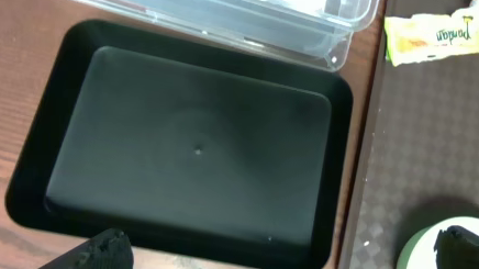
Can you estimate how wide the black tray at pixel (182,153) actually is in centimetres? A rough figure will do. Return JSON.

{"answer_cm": 19}

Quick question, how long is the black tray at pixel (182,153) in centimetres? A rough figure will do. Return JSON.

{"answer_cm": 28}

